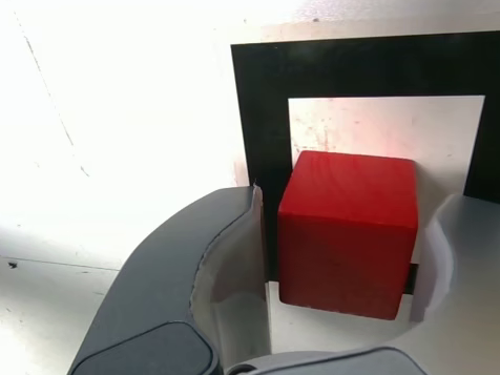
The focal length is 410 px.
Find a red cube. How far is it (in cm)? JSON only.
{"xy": [348, 207], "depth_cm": 12.2}
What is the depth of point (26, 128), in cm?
17.7
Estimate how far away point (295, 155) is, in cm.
15.3
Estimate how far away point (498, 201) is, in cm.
14.4
